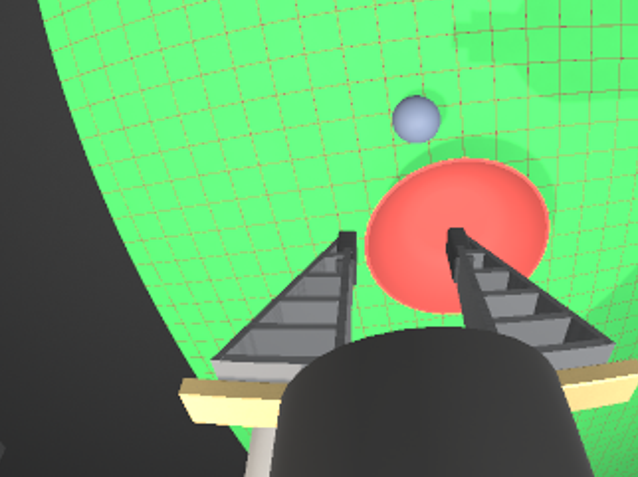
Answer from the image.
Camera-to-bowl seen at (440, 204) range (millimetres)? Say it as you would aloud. three hundred ninety millimetres
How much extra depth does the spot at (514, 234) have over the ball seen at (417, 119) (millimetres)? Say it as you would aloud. seventy-two millimetres
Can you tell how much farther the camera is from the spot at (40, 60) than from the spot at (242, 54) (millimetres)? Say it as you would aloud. six hundred eighty-nine millimetres
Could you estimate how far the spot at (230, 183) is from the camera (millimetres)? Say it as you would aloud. four hundred millimetres
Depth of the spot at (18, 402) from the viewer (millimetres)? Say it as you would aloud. two thousand fifty millimetres
